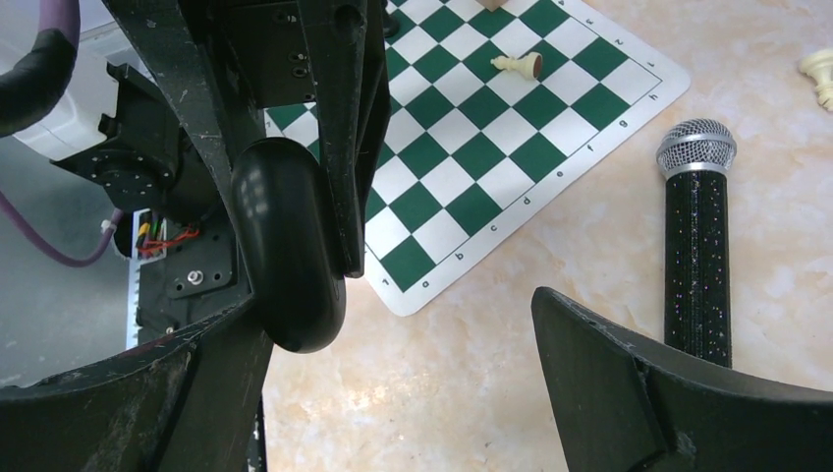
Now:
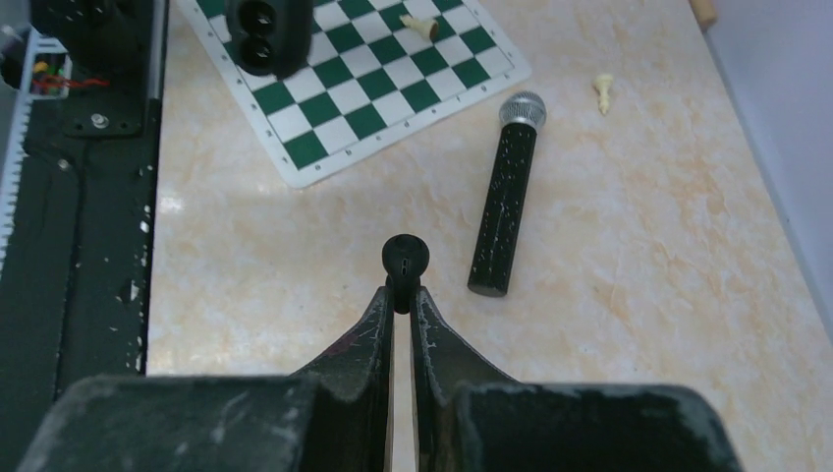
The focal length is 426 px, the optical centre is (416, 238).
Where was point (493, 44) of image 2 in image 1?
[624, 57]
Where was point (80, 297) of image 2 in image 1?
out of view
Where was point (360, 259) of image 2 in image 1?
[501, 401]
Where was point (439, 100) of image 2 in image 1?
[564, 157]
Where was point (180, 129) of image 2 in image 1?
hidden
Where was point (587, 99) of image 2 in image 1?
[794, 94]
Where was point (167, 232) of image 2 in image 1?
[274, 394]
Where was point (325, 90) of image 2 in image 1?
[418, 181]
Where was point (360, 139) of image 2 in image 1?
[470, 234]
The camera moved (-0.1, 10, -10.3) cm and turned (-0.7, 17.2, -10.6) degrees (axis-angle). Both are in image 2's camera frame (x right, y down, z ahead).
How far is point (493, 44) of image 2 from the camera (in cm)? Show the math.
Match in image 1: (624, 57)
Lens distortion: small
Corrected for the turn = (624, 57) rotated by (0.7, -17.2, 10.6) degrees = (510, 96)
Shift in y = 96 - 44 = 52 px
Pixels from centre = 96 - 238 = -142 px
Depth = (focal length * move down - pixels from centre * move ahead) / shift = (426 * 10 - (-142) * (-10.3)) / 52 = (4260 - 1462.6) / 52 = 2797.4 / 52 = 53.8 cm
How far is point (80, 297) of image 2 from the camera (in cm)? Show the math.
Match in image 1: out of view, so can't triangulate
Depth by eye ~ 37.5 cm
